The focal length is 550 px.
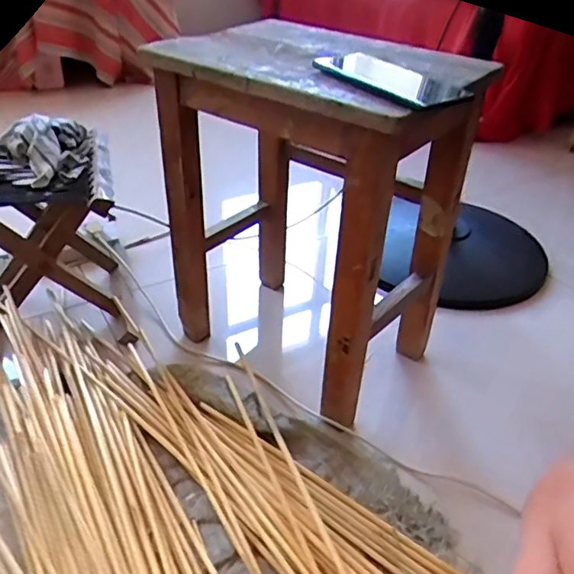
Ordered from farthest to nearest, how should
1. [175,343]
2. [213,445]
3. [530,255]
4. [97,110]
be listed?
1. [97,110]
2. [530,255]
3. [175,343]
4. [213,445]

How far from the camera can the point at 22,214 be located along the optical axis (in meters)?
0.90

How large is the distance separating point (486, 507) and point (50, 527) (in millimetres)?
490

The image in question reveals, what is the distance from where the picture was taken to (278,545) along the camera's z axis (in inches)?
23.51

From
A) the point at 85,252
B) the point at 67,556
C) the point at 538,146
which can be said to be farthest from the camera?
the point at 538,146

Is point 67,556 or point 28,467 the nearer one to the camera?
point 67,556

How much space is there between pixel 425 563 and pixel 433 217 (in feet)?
1.36

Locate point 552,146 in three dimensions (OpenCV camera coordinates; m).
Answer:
(0.807, -0.428, 1.670)

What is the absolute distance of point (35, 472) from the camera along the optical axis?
60.6cm

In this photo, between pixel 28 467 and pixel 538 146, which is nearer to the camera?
pixel 28 467

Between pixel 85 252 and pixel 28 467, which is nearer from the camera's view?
pixel 28 467

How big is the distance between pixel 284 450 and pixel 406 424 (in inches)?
11.21

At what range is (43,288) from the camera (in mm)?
910

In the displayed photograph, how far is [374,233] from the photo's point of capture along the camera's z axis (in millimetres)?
559

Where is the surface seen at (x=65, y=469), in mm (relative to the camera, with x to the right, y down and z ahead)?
(-251, 207, 622)

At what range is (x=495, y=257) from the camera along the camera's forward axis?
3.825 feet

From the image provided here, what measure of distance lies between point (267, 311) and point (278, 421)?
1.246 ft

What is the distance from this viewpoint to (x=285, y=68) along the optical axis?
22.63 inches

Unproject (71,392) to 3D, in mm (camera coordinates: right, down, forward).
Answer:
(-286, 140, 729)

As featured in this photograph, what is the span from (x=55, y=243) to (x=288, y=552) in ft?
1.81

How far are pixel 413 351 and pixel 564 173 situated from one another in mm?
1349

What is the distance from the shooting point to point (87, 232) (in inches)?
40.81

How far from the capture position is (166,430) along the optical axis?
0.71 meters
